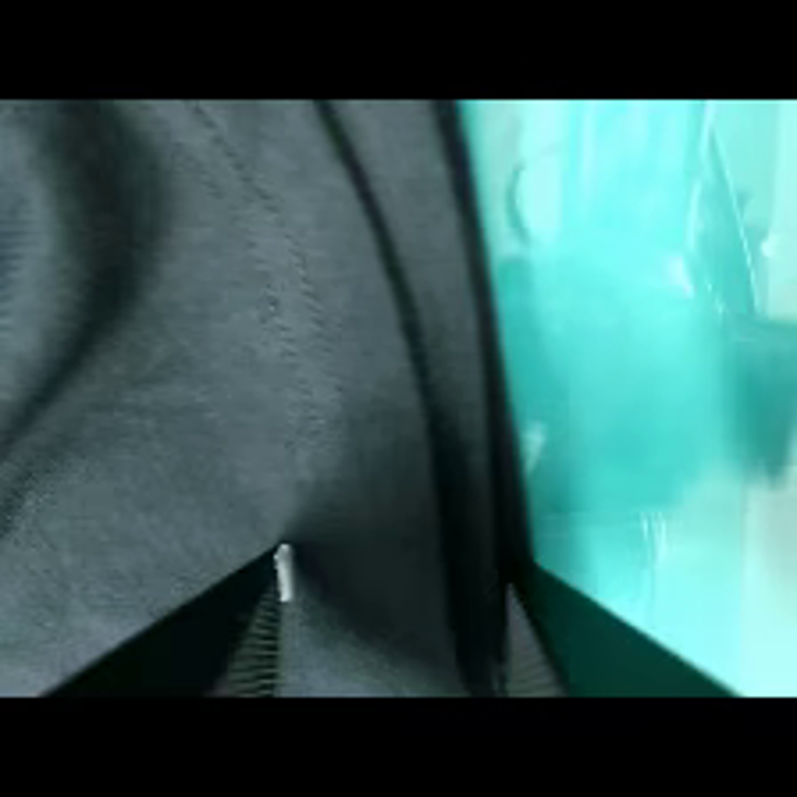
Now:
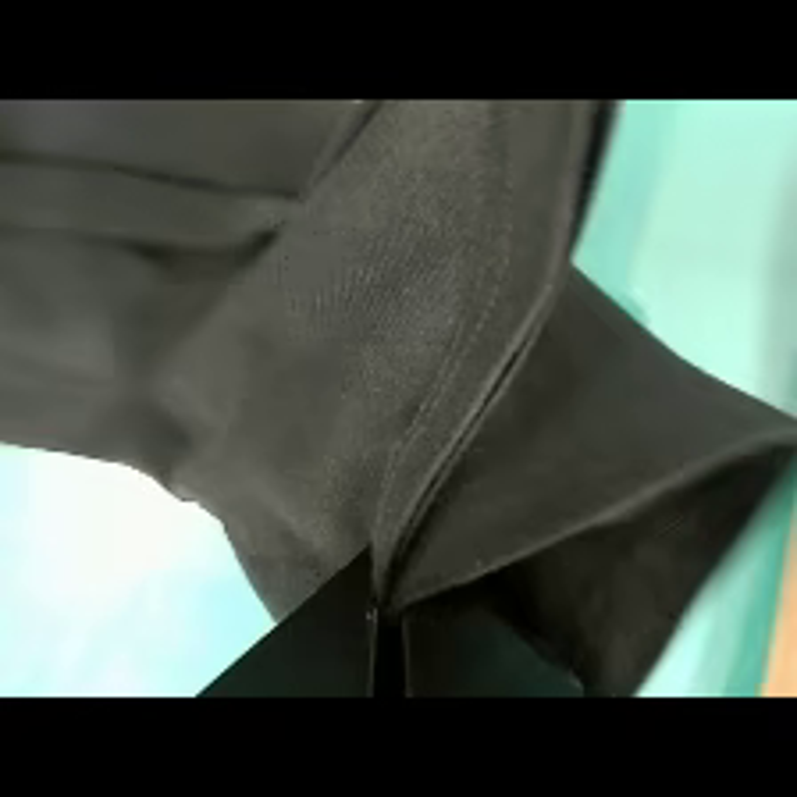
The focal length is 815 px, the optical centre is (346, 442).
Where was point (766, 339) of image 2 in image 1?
out of view
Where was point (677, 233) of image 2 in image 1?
[583, 312]
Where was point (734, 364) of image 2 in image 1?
[773, 533]
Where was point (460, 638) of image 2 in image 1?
on the gripper
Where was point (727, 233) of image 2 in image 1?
[697, 289]
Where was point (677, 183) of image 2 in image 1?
[554, 212]
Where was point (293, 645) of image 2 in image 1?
on the gripper
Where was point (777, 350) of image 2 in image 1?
out of view
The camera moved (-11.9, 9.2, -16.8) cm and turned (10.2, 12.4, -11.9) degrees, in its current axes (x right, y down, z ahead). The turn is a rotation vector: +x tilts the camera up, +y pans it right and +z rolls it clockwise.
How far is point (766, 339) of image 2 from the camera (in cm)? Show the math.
Same point in image 1: out of view, so can't triangulate
Depth by eye ≈ 33.2 cm
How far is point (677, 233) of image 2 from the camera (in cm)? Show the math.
Same point in image 1: (583, 312)
Lens distortion: small
With the camera's turn undone = (583, 312) rotated by (-10.2, -12.4, 11.9) degrees = (406, 491)
Parallax in x = 406 - 677 = -271 px
Pixels from centre = 406 - 346 = 60 px
Depth = (focal length · move right - pixels from centre · move ahead) / parallax = (815 · (-11.9) - 60 · (-16.8)) / (-271) = (-9698.5 - (-1008)) / (-271) = -8690.5 / (-271) = 32.1 cm
